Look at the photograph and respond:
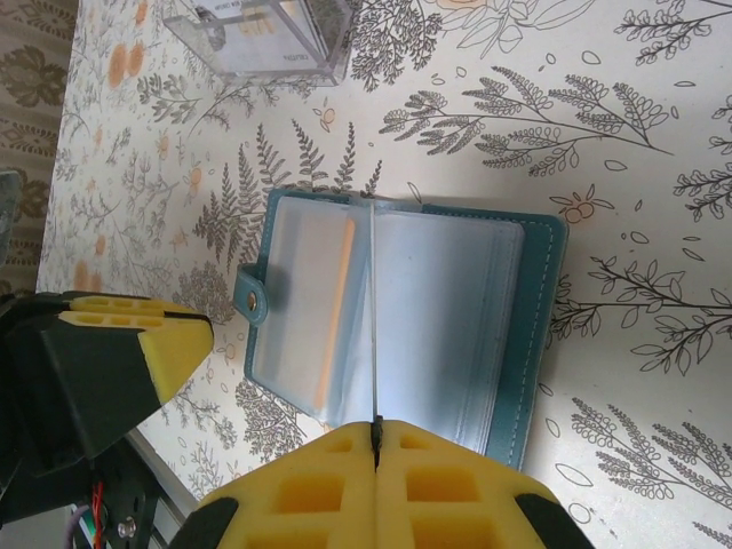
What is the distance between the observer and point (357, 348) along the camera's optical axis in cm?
18.3

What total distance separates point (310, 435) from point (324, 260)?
8.6 cm

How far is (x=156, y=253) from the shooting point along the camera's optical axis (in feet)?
1.080

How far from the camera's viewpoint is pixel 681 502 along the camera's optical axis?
0.121m

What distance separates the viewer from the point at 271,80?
0.821 feet

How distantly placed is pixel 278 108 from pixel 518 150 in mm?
144

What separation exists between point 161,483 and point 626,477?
0.968ft

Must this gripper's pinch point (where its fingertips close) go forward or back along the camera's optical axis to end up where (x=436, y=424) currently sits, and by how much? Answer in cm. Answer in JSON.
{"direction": "forward", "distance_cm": 6.4}

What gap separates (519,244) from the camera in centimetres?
14.3

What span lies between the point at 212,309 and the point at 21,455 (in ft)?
0.393

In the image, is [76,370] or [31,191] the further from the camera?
[31,191]

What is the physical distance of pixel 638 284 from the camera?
0.131 m

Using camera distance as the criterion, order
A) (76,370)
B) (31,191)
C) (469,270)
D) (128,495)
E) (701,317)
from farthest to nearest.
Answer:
(31,191) > (128,495) > (76,370) > (469,270) > (701,317)

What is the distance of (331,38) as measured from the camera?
8.11 inches

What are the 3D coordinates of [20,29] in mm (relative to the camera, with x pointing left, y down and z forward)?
(395, -277, 500)

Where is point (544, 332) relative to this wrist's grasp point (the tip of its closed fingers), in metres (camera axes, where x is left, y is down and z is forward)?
(-0.053, -0.018, 0.045)

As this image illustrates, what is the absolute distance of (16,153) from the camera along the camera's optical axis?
1.723ft

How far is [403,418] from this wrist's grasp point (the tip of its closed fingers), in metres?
0.076

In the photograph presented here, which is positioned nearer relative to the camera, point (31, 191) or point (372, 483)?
point (372, 483)

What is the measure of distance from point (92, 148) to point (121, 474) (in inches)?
11.89

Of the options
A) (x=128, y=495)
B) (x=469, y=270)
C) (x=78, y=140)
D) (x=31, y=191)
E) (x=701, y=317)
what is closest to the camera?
(x=701, y=317)

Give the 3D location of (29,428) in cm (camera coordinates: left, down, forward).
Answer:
(13.6, 6.2, 17.6)

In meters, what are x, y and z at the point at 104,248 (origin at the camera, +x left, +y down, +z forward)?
(0.236, -0.023, 0.395)

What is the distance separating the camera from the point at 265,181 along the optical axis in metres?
0.248

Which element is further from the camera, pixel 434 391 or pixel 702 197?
pixel 434 391

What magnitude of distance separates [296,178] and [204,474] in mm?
188

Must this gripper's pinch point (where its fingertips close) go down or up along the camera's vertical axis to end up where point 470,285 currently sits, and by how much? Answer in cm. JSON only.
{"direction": "up", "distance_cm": 3.2}
